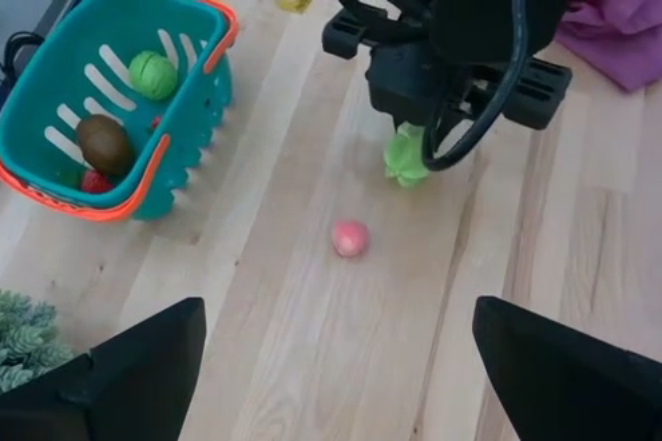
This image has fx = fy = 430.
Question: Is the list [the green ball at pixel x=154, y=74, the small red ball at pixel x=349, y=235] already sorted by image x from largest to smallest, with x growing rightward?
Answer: No

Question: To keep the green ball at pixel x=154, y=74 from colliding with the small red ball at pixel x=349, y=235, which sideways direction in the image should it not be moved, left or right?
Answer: Right

